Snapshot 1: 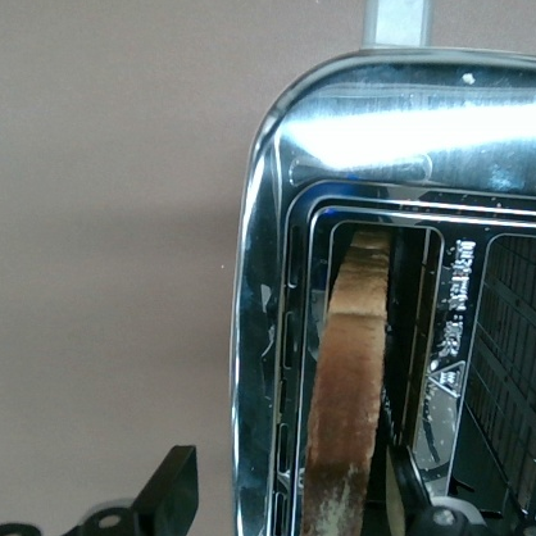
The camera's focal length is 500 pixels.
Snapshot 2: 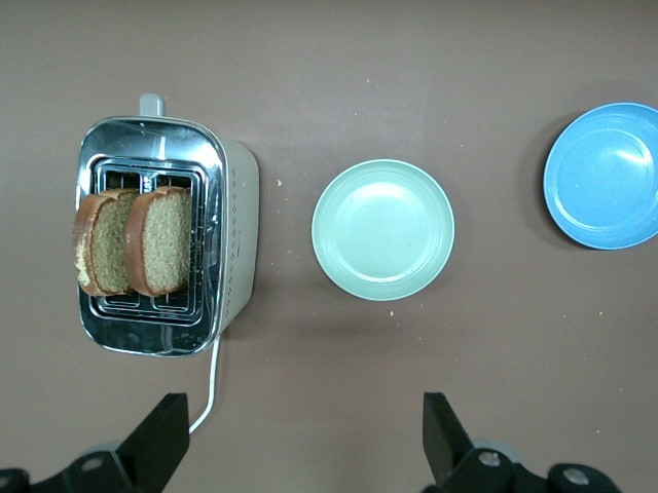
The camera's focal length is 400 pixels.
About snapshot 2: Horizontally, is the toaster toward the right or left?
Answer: left
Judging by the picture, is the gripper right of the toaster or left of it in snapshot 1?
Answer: left
